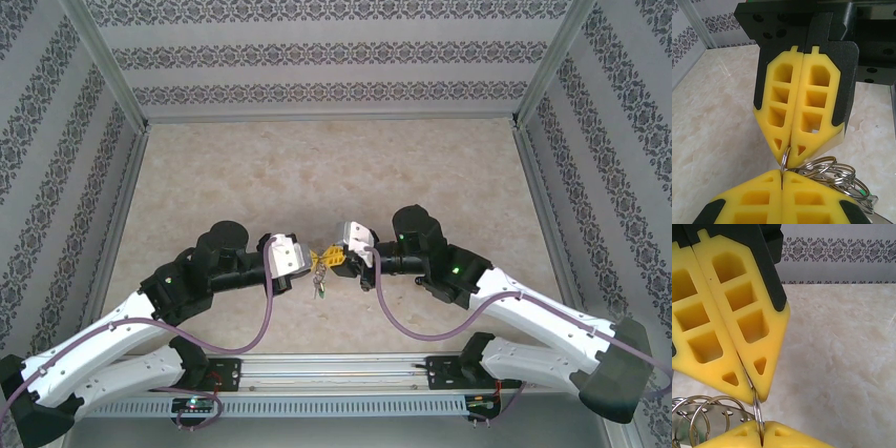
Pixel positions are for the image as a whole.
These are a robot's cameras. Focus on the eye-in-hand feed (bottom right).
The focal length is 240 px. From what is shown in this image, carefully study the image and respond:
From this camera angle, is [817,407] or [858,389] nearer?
[817,407]

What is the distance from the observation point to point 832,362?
0.469 meters

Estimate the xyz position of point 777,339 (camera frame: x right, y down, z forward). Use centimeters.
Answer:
(-0.2, 0.1, 8.9)

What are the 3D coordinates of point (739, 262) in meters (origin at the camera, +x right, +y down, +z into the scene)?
(-0.017, -0.027, 0.088)

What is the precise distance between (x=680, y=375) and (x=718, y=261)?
360mm

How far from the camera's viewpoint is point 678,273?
0.082 metres

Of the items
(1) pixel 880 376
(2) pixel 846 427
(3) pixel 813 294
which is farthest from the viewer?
(3) pixel 813 294

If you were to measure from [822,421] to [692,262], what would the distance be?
1.126 feet

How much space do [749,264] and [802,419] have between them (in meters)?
0.326

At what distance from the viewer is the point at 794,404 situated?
38.7cm

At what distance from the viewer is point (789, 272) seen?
2.384 feet

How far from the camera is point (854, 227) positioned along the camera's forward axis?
676mm

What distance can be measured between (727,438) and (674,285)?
5.8 cm

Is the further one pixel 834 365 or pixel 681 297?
pixel 834 365

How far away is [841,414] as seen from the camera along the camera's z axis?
38.6cm

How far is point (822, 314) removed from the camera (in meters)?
0.583

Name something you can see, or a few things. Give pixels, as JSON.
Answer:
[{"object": "shared ring", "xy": [758, 409]}]

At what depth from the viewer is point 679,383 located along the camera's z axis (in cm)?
38.3
